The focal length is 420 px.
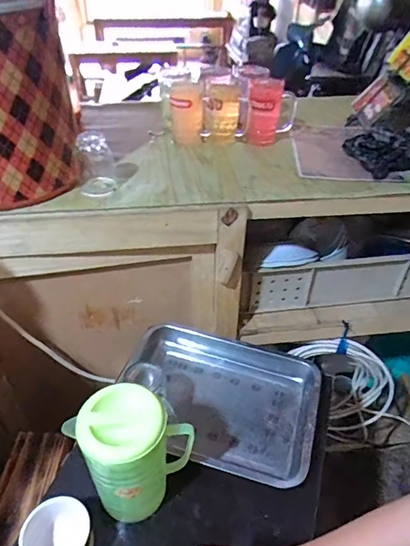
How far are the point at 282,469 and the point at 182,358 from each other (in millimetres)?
279

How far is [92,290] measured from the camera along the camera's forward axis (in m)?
0.868

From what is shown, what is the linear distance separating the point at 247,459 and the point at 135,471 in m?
0.249

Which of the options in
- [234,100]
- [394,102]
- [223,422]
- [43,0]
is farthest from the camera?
[394,102]

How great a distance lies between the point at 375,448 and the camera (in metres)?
1.435

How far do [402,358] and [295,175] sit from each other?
1012 mm

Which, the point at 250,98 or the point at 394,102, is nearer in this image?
the point at 250,98

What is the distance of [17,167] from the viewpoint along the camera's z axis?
69.0 cm

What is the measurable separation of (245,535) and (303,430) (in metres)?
0.193

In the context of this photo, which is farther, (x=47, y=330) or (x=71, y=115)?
(x=47, y=330)

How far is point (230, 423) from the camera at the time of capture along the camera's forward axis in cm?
74.2

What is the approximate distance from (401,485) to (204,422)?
1.031 meters

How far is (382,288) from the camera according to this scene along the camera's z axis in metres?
1.052

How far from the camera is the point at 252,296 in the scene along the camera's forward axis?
97.2 centimetres

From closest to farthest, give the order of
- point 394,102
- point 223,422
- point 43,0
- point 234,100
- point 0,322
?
point 43,0 < point 223,422 < point 0,322 < point 234,100 < point 394,102

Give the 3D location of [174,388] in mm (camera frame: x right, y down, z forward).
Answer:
(-57, 217, 790)

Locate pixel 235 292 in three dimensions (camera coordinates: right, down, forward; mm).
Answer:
(64, 41, 882)

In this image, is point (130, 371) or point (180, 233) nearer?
point (130, 371)

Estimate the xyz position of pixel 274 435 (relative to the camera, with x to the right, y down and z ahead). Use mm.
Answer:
(121, 281, 728)

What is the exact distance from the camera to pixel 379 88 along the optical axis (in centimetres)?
105.0

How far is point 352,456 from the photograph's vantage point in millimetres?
1414

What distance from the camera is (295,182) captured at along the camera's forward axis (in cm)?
84.0

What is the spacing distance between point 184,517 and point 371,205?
0.640 m
